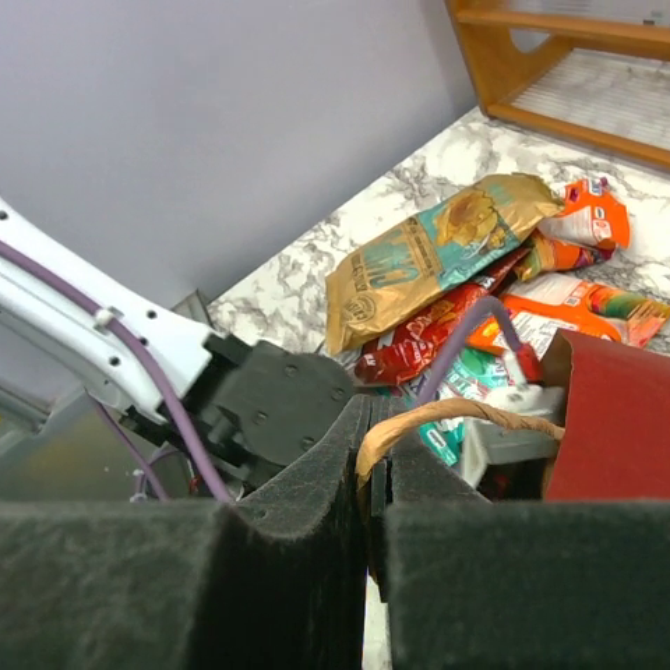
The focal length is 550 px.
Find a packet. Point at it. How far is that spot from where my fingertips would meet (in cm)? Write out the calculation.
Where the fingertips would meet: pixel (375, 405), depth ~ 14.9 cm
Packet: pixel (387, 279), depth ~ 59.0 cm
Ahead = object depth - fingertip depth = 59.0 - 14.9 = 44.1 cm
Right of the fingertips ~ -0.7 cm
Down from the fingertips ~ -8.0 cm
Total distance = sqrt(ahead**2 + right**2 + down**2) = sqrt(44.1**2 + (-0.7)**2 + (-8.0)**2) = 44.8 cm
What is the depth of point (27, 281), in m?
0.295
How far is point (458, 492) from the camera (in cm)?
8.1
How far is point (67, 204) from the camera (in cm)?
68.6
